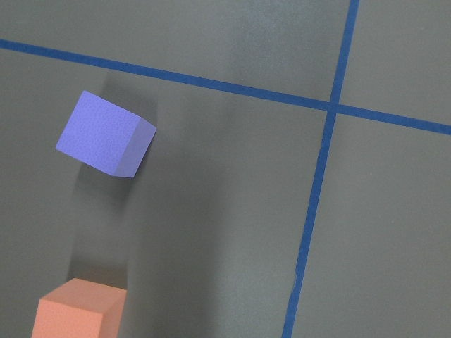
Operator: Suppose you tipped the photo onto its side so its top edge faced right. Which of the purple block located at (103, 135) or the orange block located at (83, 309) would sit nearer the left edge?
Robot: the orange block
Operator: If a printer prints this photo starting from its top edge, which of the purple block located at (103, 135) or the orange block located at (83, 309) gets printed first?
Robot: the purple block
